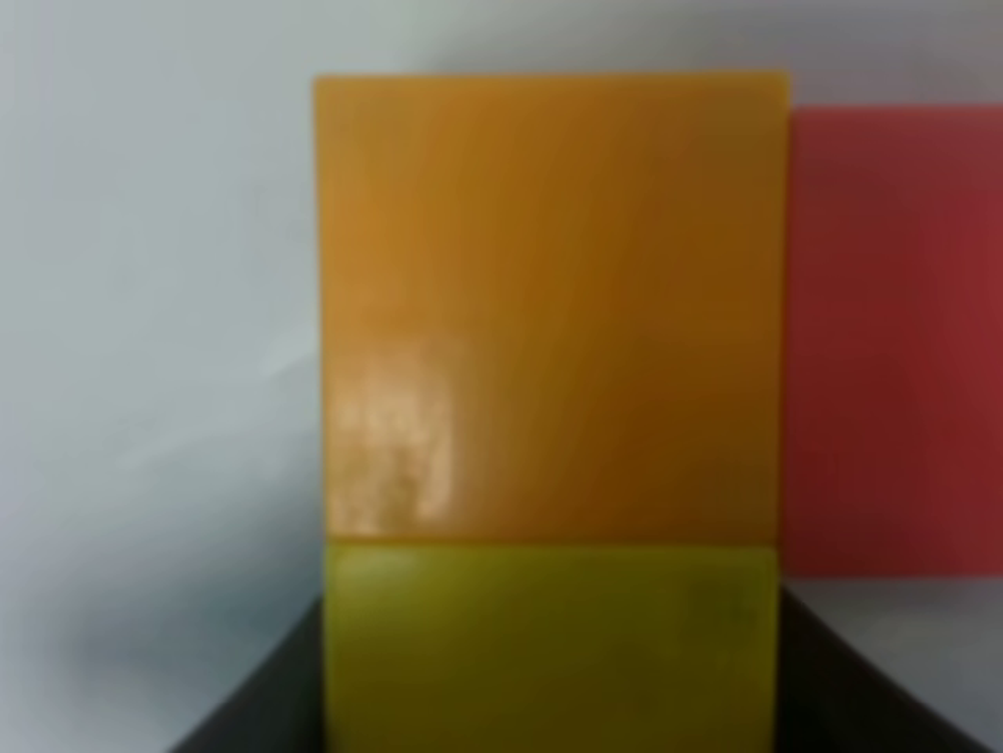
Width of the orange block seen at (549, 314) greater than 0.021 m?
yes
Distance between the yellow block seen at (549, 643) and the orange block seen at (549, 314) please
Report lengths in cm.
3.4
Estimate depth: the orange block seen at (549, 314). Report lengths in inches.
3.7
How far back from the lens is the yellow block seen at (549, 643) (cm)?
9.7
